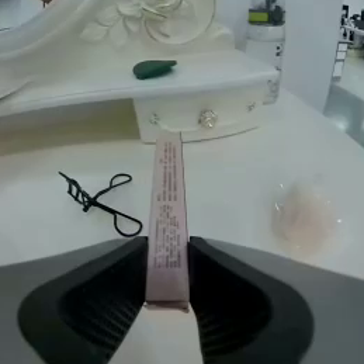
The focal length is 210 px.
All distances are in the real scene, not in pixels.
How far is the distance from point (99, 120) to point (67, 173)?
136mm

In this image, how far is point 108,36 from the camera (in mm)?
262

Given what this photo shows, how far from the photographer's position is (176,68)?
245 millimetres

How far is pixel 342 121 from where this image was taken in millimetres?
1840

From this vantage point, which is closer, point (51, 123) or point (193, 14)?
point (193, 14)

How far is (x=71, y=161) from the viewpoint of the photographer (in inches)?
10.66

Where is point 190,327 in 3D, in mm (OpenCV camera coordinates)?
(6, 100, 136)

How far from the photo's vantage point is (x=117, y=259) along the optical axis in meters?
0.086

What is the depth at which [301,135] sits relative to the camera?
0.273 m

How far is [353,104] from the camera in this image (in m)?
2.090

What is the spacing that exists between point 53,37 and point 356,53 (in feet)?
17.940

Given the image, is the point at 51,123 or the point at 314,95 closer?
the point at 51,123

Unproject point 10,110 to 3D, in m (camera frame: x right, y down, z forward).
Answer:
(-0.222, -0.082, 0.215)

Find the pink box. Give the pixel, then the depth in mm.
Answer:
(167, 189), 132 mm

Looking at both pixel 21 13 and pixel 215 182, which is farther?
pixel 21 13

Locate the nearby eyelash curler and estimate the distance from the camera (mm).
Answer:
(99, 194), 218 mm

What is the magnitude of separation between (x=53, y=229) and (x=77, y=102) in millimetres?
142

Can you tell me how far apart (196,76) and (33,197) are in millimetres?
241

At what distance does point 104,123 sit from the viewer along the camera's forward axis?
33.9 cm
